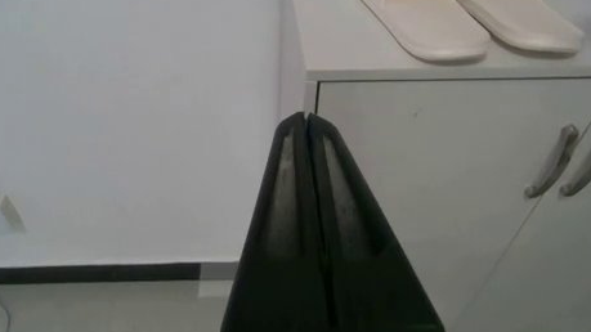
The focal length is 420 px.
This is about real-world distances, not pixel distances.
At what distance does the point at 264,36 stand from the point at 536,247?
362mm

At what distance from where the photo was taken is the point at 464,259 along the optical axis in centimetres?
42.9

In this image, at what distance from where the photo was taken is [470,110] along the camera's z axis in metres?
0.293

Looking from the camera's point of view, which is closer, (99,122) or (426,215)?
(426,215)

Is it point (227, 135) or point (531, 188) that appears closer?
point (531, 188)

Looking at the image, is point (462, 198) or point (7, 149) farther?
point (7, 149)

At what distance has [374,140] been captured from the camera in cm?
30.0

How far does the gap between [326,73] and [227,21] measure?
0.261 meters

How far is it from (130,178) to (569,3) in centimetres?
57.1

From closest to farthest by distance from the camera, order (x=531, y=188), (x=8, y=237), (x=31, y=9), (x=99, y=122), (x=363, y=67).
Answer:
(x=363, y=67) → (x=531, y=188) → (x=31, y=9) → (x=99, y=122) → (x=8, y=237)

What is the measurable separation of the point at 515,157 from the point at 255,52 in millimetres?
303

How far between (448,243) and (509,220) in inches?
2.21

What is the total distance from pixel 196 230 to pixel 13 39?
40.1 cm

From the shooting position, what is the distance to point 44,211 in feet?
2.161

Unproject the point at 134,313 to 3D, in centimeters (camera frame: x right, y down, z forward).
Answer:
(-29.9, 27.0, 76.9)

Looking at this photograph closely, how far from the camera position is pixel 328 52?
27.1cm

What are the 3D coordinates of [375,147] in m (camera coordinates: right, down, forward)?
(0.055, -0.014, 0.304)

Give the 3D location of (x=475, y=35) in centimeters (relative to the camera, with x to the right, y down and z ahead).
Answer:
(11.5, -8.5, 27.4)

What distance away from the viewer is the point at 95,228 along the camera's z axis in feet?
2.290

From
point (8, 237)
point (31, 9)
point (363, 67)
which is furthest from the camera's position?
point (8, 237)

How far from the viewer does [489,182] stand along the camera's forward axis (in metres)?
0.350

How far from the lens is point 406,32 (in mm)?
279

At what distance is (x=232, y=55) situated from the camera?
50.1 centimetres
